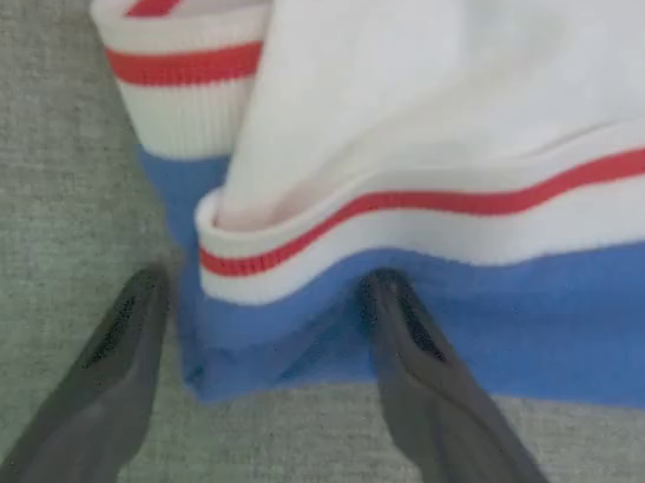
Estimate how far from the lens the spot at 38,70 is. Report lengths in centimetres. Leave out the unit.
8.2
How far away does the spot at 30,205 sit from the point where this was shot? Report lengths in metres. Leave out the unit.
0.086
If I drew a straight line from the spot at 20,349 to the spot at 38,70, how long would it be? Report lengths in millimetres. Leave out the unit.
46
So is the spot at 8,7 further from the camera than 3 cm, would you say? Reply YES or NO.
YES.
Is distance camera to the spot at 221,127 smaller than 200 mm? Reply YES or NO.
YES.
